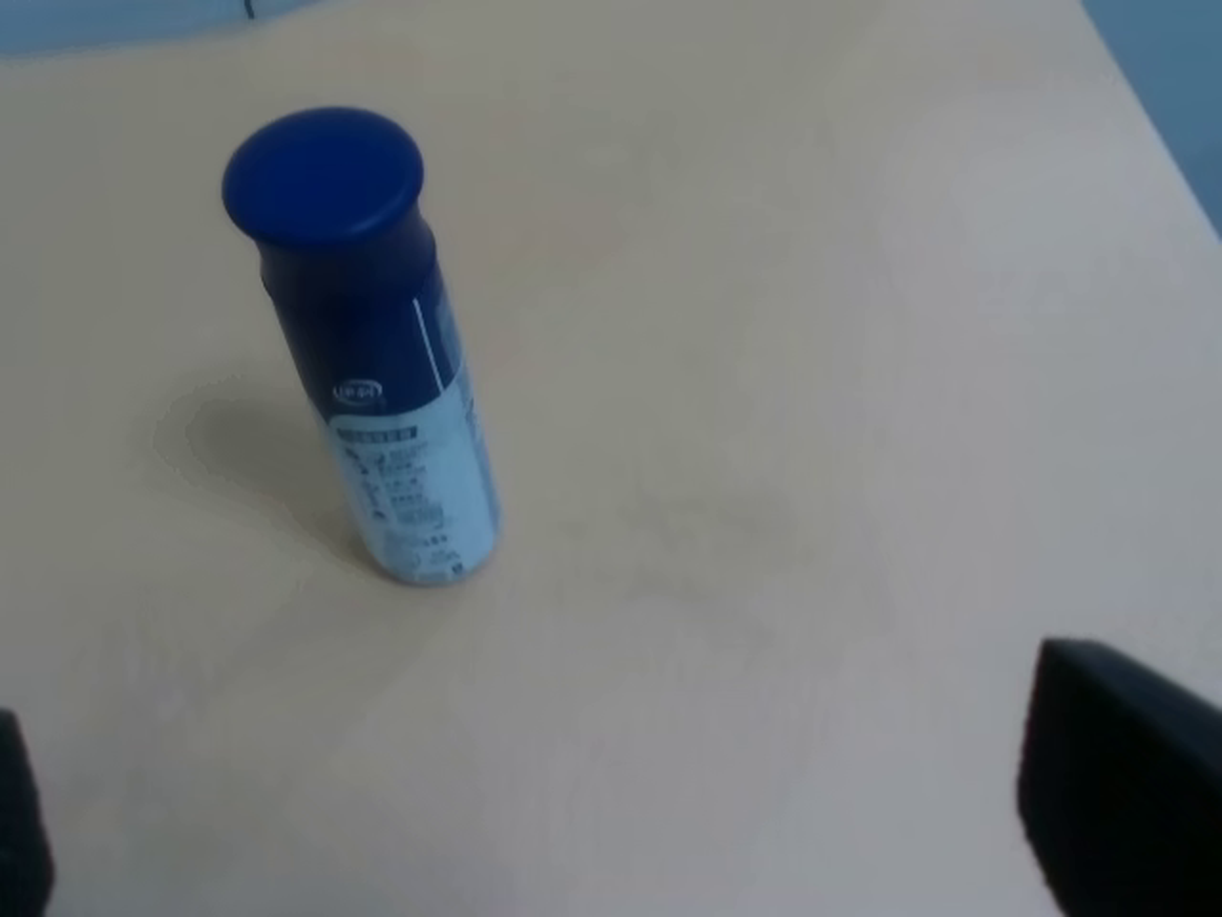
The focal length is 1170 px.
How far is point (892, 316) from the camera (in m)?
0.492
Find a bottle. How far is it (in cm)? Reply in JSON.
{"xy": [325, 186], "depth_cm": 28.0}
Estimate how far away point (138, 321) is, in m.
0.498
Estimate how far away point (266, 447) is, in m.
0.460
